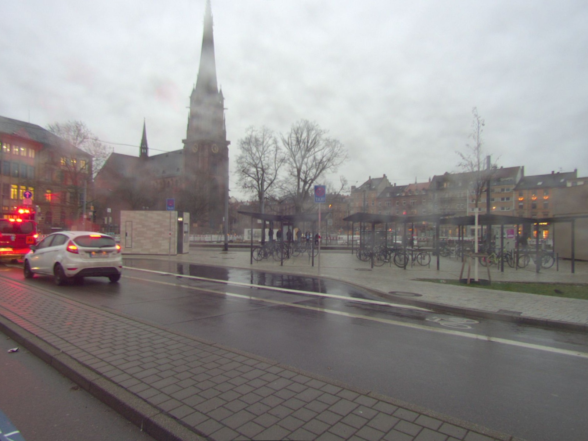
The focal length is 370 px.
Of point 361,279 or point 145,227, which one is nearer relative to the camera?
point 361,279

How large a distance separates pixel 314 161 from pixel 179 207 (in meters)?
52.8

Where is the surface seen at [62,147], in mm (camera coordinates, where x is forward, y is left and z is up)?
(65016, 42657, 12965)

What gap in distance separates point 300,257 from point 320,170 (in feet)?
135

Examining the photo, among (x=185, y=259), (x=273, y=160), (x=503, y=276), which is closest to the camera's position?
(x=503, y=276)

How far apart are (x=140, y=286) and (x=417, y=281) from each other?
1709 cm

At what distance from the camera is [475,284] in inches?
479

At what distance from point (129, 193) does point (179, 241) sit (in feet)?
186

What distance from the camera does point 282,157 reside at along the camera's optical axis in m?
70.0

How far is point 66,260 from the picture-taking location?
30.2 ft

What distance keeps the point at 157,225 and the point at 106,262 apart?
1372 cm

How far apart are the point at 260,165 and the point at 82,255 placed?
55.2m

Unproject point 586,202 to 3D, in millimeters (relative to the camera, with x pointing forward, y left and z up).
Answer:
(23266, -17601, 1076)

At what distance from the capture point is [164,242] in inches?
899

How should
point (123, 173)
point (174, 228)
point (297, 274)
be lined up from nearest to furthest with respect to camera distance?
point (297, 274), point (174, 228), point (123, 173)

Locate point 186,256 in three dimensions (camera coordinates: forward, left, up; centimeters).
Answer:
(2424, 723, -235)

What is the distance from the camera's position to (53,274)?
9604 millimetres

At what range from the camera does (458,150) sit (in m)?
13.1

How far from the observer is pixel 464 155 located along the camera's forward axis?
44.0 ft

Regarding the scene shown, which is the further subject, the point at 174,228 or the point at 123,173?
the point at 123,173

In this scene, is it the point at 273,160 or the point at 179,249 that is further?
the point at 273,160

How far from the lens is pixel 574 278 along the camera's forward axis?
1540 cm

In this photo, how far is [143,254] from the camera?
75.0ft
